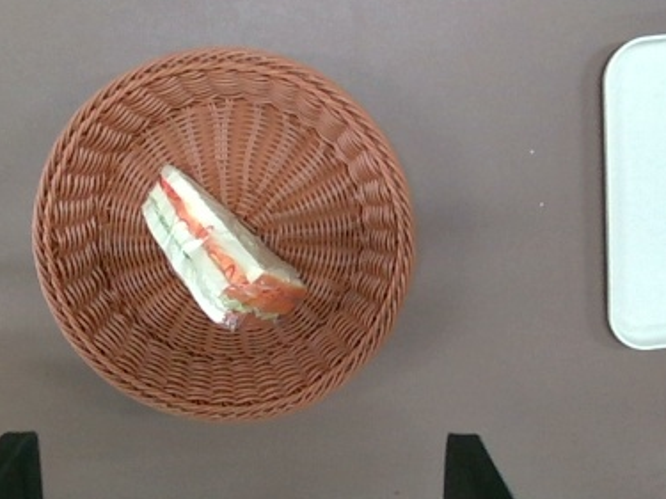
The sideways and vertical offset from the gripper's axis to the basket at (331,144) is 0.040m to the right and 0.050m up.
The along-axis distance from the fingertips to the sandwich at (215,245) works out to 0.320m.
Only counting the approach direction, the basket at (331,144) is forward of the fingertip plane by 0.405m.
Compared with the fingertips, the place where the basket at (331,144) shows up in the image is higher.
